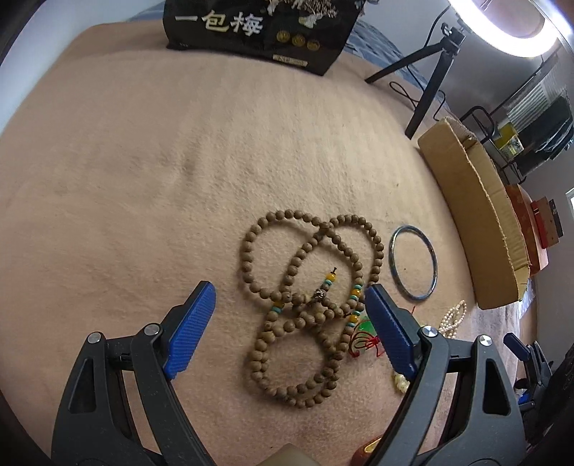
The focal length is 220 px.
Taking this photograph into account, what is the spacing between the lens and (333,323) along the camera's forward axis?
0.131 metres

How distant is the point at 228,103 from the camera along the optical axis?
0.175 metres

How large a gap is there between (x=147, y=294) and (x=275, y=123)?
6.58 inches

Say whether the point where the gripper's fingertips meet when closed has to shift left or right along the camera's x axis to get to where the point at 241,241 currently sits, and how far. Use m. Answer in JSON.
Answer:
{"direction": "left", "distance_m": 0.028}

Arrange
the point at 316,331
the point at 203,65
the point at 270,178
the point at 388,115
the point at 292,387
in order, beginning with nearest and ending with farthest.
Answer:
the point at 292,387, the point at 316,331, the point at 270,178, the point at 203,65, the point at 388,115

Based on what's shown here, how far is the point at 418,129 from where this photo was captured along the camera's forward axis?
0.296m

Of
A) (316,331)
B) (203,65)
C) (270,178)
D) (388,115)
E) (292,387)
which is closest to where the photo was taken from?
(292,387)

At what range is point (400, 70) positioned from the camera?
0.479m

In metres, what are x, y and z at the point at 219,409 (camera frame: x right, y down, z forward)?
(-0.039, 0.106, 0.090)

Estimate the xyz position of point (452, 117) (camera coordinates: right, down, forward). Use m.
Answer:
(0.470, -0.313, 0.443)

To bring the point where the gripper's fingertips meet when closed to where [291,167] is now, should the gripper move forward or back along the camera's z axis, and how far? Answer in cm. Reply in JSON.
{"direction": "forward", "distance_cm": 3.7}

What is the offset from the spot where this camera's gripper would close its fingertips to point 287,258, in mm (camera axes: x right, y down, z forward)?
(0, -15, 9)

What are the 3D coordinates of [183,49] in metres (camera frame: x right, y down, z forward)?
(-0.136, -0.229, 0.193)

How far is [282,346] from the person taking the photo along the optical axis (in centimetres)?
11.7

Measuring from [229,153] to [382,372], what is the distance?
0.664 feet

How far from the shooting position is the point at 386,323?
81 mm

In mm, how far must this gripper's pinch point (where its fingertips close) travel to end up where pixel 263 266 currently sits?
18

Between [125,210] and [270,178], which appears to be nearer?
[125,210]

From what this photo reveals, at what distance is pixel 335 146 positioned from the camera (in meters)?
0.196

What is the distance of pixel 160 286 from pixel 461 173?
31.1cm

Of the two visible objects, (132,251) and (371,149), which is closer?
(132,251)

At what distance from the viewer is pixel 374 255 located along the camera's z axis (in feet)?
0.532

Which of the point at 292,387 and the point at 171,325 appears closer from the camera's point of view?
the point at 171,325

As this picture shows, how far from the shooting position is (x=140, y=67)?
16.0 centimetres

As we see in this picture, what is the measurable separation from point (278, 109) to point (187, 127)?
0.089 meters

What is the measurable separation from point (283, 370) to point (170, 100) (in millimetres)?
229

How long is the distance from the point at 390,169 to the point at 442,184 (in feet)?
0.310
